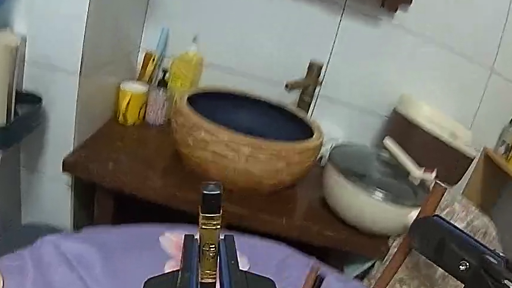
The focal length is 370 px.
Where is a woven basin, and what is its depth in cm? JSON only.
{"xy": [241, 141], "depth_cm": 75.8}
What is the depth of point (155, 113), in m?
1.07
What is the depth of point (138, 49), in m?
1.13
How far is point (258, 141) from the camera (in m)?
0.76
